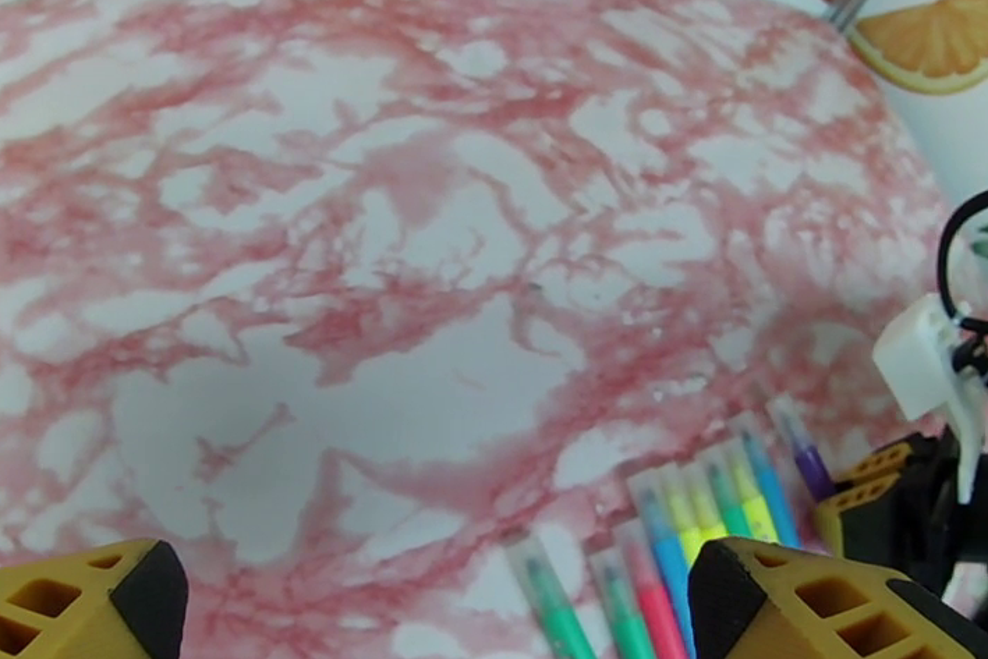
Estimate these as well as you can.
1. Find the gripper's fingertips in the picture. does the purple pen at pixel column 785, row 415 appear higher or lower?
higher
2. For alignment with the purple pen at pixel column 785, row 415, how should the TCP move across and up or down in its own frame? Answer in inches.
right 8.1 inches, down 4.7 inches
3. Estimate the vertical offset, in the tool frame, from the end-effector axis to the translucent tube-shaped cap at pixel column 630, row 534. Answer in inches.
down 5.0 inches
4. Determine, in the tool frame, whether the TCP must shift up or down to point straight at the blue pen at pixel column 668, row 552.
down
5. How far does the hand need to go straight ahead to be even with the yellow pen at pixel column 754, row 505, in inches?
4.8 inches
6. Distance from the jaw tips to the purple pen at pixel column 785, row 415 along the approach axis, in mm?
176 millimetres
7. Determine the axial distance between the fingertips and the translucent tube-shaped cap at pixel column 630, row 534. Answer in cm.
10.8 centimetres
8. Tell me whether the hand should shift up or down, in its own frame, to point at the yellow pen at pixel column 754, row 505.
down
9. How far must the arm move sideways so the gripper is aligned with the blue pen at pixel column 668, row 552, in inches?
right 4.2 inches
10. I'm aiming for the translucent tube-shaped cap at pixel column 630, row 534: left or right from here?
right
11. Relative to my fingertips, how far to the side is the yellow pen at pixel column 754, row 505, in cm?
right 16.4 centimetres
